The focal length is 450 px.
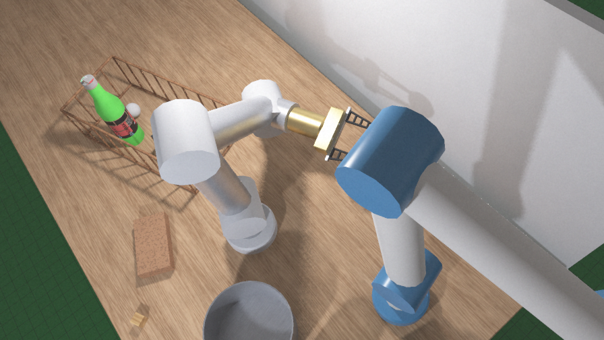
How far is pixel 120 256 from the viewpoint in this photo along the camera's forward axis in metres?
1.026

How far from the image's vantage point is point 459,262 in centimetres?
93.5

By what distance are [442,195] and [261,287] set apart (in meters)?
0.514

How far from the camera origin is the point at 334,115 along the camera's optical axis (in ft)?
3.050

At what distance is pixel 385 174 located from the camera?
0.448 m

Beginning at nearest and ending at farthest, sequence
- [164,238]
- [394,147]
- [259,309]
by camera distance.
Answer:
[394,147] → [259,309] → [164,238]

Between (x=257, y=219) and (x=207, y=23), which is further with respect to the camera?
(x=207, y=23)

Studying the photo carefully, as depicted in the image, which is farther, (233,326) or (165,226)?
(165,226)

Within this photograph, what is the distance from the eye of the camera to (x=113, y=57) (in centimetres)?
116.6

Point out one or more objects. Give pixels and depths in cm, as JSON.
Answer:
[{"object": "ball", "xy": [133, 109], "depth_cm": 118.6}, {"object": "cube", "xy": [139, 320], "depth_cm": 92.9}, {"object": "bottle", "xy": [113, 112], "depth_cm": 105.2}, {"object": "box", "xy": [153, 245], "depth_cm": 99.8}]

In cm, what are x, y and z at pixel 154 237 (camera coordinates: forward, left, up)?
(100.7, 32.9, -15.0)

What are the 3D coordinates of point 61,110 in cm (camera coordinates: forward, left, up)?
(109.7, 58.6, 14.5)

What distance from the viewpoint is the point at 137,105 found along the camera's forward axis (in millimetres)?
1197

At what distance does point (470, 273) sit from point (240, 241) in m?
0.483

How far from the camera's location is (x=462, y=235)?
0.480m

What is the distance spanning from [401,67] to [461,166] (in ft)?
0.860

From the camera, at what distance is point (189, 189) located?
3.546ft

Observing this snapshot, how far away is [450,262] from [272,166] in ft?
1.510
